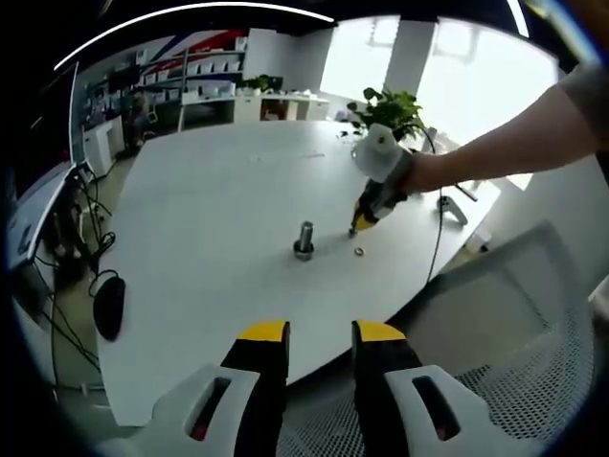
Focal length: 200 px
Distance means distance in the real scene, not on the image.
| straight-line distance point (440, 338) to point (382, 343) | 26.3 cm |
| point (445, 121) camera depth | 199.0 cm |
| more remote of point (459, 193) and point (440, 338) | point (459, 193) |
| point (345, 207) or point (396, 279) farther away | point (345, 207) |
